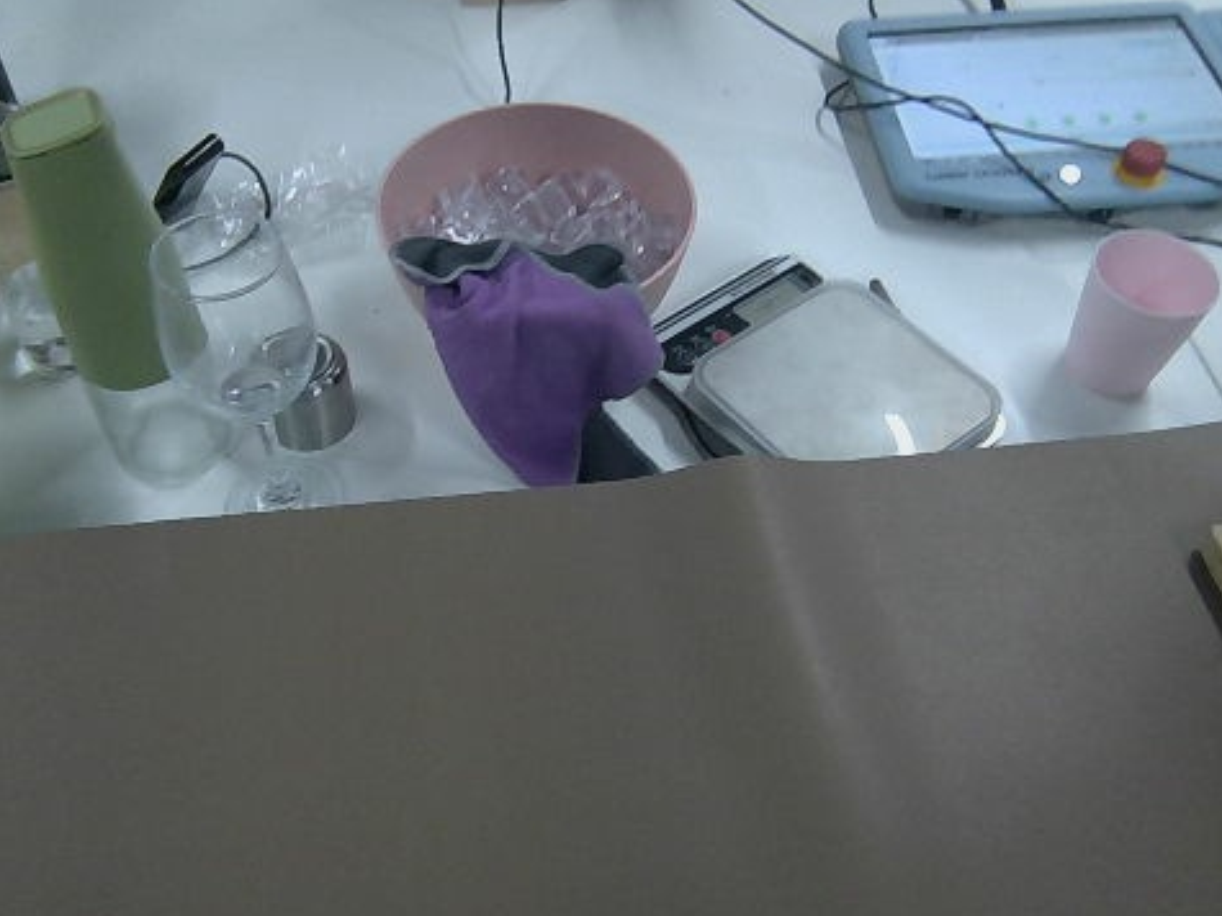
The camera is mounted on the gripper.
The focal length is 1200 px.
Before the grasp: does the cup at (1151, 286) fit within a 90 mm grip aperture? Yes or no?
Yes.

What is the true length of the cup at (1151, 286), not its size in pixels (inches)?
I'd guess 4.1 in.

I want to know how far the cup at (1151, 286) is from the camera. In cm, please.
74.9 cm or so.

